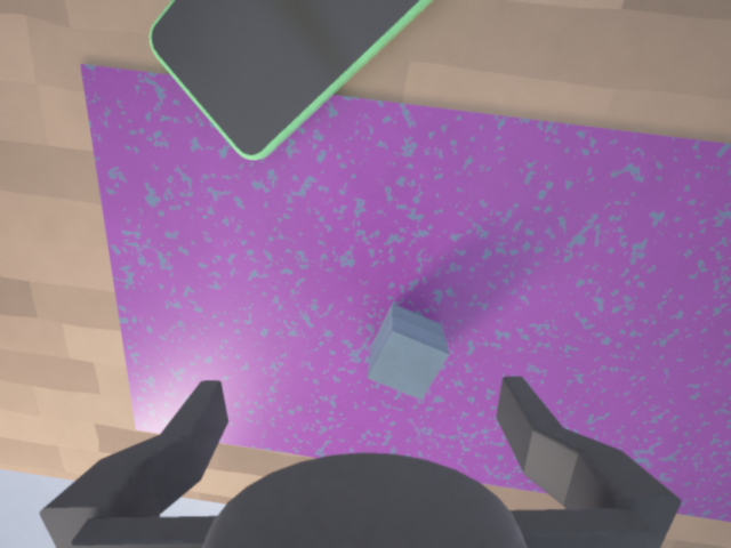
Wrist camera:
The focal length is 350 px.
what's the real distance the point at (358, 154) to the block seen at (407, 352)
Measure in meters. Digits only. Answer: 0.098
what's the real distance the point at (493, 321) to the point at (600, 264)
Measure in meters. Digits only. Answer: 0.059
what's the real distance the point at (82, 380) to the point at (26, 75)
Measure in meters. Digits only. Answer: 0.180
what's the real distance the point at (563, 421) to the point at (102, 264)
Measure in meters. Digits only. Answer: 0.288
Quick one: the block seen at (407, 352) nearer the lens than the point at (563, 421)? Answer yes or no. Answer: yes
So how far away from us is the point at (102, 264) in this picture? Measure in meters. Digits only. Answer: 0.199
How far from the camera would you say the point at (82, 380) is? Measure in meters. Digits only. Answer: 0.231
